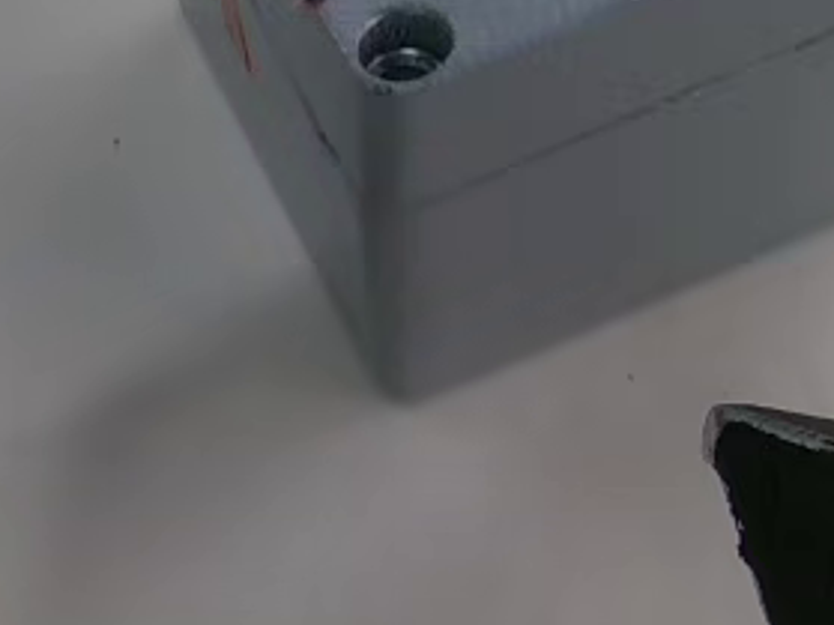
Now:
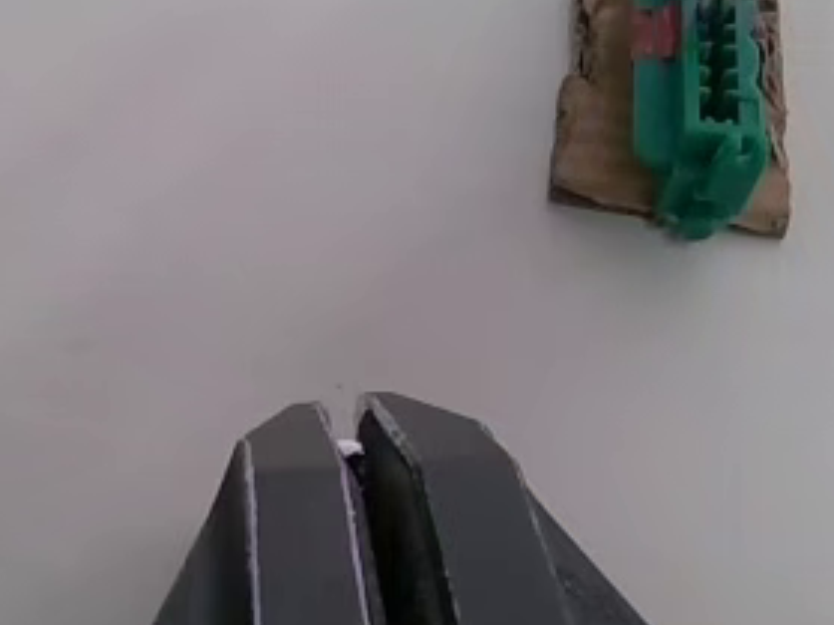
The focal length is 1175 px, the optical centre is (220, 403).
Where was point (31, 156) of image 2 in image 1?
out of view
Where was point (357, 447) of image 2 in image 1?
on the gripper
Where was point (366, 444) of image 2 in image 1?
on the gripper
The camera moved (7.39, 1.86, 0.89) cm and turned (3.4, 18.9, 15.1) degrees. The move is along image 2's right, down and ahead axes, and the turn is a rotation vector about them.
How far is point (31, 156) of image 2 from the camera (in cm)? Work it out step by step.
In image 1: out of view, so can't triangulate
Depth by eye ≈ 14.8 cm
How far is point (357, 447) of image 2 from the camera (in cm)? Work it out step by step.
In image 1: it moves with the camera, so can't triangulate
Depth by eye ≈ 9.0 cm
